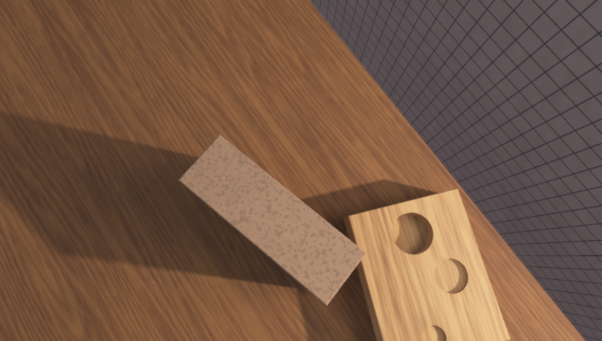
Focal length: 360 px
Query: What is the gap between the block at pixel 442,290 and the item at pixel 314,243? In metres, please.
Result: 0.007 m
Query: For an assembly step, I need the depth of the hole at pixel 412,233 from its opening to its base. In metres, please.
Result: 0.015 m
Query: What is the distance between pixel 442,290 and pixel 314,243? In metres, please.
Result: 0.144 m
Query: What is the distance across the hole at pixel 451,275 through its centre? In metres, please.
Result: 0.031 m
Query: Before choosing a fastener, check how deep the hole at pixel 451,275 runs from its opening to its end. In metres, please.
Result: 0.004 m
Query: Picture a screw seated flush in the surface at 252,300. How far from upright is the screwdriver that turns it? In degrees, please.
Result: 0 deg
